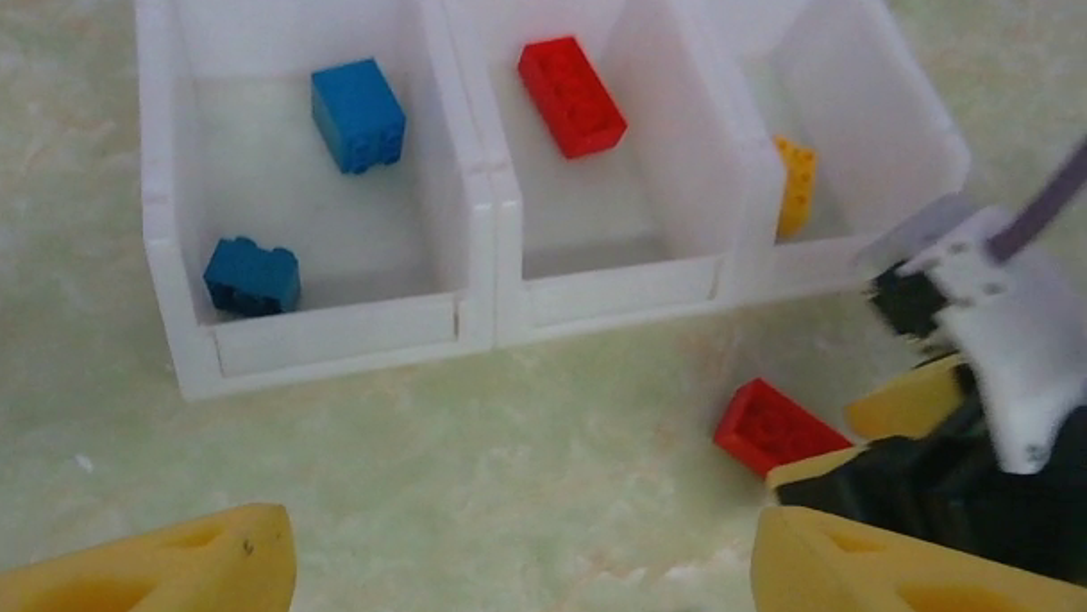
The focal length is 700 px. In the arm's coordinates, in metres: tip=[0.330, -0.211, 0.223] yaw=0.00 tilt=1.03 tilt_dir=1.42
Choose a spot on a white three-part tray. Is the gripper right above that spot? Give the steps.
White three-part tray: pixel (485, 242)
Spot straight below the gripper: (397, 602)
Offset right in the picture ≈ 0.016 m
Offset up in the picture ≈ 0.122 m
Picture right, in the arm's axes = (cos(yaw), sin(yaw)) = (cos(0.00), sin(0.00)) = (1.000, 0.000)
Picture up, in the arm's axes = (-sin(yaw), cos(yaw)) = (0.000, 1.000)
Move = offset right × picture right + offset up × picture up = 0.016 × (1.000, 0.000) + 0.122 × (0.000, 1.000) = (0.016, 0.122) m
Goal = tip + move = (0.330, -0.211) + (0.016, 0.122) = (0.346, -0.089) m
Length of the move = √(0.016² + 0.122²) = 0.123 m
Lined up (within 0.02 m)? 0.123 ≥ 0.02, so no
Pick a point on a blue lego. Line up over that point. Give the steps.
Blue lego: pixel (358, 115)
Spot straight below the gripper: (397, 602)
Offset right in the picture ≈ -0.041 m
Offset up in the picture ≈ 0.199 m
Picture right, in the arm's axes = (cos(yaw), sin(yaw)) = (cos(0.00), sin(0.00)) = (1.000, 0.000)
Picture up, in the arm's axes = (-sin(yaw), cos(yaw)) = (0.000, 1.000)
Move = offset right × picture right + offset up × picture up = -0.041 × (1.000, 0.000) + 0.199 × (0.000, 1.000) = (-0.041, 0.199) m
Goal = tip + move = (0.330, -0.211) + (-0.041, 0.199) = (0.289, -0.012) m
Length of the move = √((-0.041)² + 0.199²) = 0.203 m
Lined up to begin with (within 0.02 m)? 0.203 ≥ 0.02, so no
